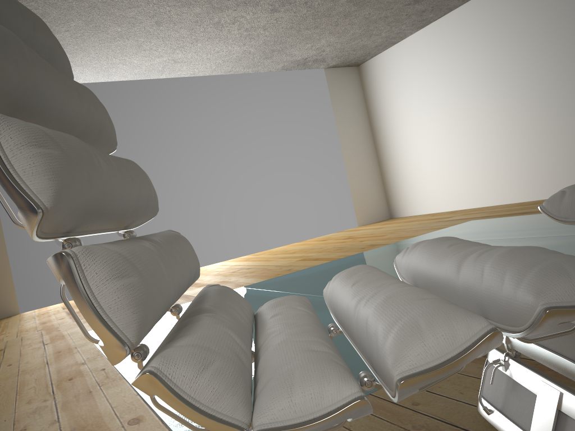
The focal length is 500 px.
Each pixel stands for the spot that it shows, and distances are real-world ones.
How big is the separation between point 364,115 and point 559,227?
4.73m

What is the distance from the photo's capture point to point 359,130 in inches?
303

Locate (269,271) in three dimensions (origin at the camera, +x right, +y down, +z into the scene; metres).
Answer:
(-0.15, 0.62, 4.33)

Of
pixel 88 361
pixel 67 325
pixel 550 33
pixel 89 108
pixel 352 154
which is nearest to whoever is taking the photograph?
pixel 89 108

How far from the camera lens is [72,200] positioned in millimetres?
537

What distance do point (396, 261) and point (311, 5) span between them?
4.49m

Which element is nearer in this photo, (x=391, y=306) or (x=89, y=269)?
(x=89, y=269)

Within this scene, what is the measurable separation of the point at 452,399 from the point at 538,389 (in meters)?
0.35

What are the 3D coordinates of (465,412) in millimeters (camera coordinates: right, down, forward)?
(384, 457, 1072)

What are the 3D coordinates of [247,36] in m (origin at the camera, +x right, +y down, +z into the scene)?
(-0.44, -1.81, 5.50)

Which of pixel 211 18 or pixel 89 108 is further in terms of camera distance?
pixel 211 18

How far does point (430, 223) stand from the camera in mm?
5539

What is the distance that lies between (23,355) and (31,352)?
0.04 meters

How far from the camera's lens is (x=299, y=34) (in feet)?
19.0

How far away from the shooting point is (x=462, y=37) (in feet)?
19.9

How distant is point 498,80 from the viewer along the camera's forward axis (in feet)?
18.9

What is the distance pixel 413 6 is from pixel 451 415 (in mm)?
5421

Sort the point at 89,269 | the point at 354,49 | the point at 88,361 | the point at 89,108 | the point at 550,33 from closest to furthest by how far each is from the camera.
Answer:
1. the point at 89,269
2. the point at 89,108
3. the point at 88,361
4. the point at 550,33
5. the point at 354,49

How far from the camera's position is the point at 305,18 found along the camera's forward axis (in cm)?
532

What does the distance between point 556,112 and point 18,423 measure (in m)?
5.42

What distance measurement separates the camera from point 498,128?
585 centimetres

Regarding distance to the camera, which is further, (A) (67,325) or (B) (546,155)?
(B) (546,155)

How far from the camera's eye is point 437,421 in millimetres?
1059
